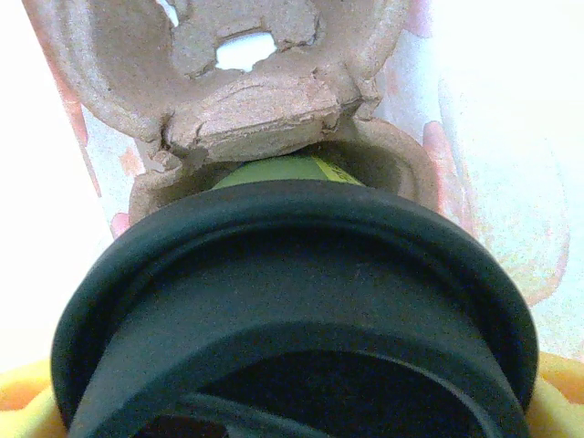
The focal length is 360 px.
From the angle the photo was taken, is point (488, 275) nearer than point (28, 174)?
Yes

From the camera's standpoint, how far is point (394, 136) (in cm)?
13.2

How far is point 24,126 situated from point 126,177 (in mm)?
45

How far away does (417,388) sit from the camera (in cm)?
6.4

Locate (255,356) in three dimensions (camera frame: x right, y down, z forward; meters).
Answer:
(-0.004, 0.019, 0.049)

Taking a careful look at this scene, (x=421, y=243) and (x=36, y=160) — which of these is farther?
(x=36, y=160)

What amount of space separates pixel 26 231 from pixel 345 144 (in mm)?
151

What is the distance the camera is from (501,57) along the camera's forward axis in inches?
5.48

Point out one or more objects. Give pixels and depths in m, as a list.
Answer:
- lidded takeout coffee (292, 265): 0.056 m
- cardboard carrier (246, 114): 0.116 m

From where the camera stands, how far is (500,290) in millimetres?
63

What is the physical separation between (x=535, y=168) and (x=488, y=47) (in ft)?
0.19

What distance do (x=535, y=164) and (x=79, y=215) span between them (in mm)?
205

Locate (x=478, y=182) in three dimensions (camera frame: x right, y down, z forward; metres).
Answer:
(0.085, -0.017, 0.159)

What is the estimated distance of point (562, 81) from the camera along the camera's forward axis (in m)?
0.14

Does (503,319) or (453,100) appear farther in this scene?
(453,100)

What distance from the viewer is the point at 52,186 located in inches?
6.20

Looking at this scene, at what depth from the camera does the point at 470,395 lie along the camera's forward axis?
2.06 inches

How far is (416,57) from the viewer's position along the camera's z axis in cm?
14.0
